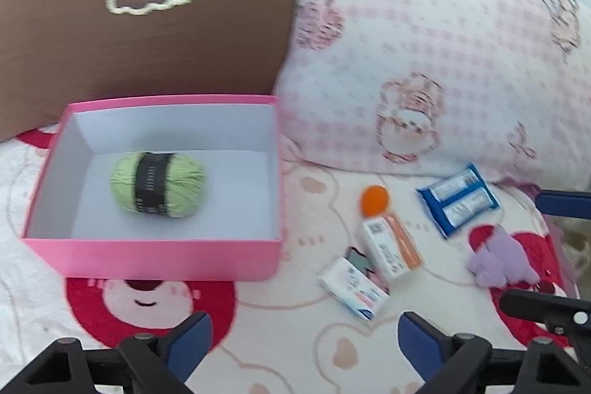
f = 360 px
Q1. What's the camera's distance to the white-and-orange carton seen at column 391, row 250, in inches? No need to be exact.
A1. 17 in

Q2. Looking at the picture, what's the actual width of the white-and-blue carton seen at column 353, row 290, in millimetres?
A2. 46 mm

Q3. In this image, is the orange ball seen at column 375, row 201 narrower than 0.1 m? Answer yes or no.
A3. yes

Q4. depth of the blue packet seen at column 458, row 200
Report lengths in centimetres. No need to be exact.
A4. 50 cm

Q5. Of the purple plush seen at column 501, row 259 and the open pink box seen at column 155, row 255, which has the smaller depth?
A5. the open pink box

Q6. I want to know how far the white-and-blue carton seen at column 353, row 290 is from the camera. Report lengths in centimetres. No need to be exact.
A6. 42 cm

